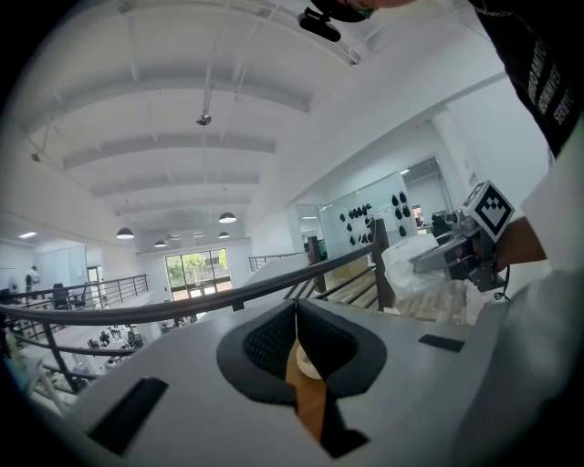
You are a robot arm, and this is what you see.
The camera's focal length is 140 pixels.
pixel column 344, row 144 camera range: 163 cm
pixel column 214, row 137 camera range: 241 cm
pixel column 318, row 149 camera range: 205 cm
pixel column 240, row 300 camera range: 65 cm
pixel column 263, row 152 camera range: 320 cm
